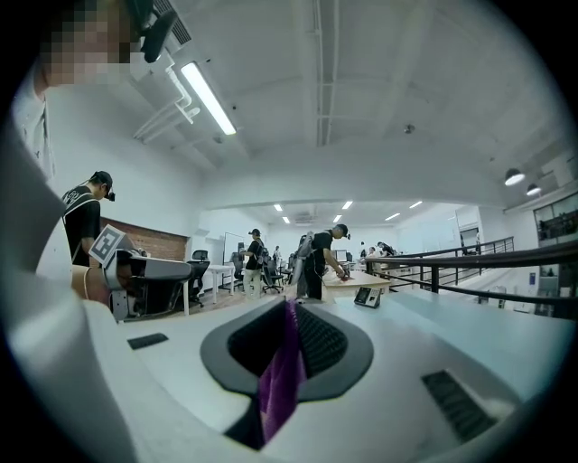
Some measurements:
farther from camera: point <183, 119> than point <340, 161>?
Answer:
No
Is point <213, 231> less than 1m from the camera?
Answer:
No
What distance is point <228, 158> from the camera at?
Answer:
2.97m
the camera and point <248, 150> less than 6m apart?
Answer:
Yes
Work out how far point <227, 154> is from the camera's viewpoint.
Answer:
2.82m
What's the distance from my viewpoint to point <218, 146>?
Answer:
2.55m
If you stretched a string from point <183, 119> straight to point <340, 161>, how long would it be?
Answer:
2.89m
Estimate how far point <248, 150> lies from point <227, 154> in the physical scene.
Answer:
0.57m
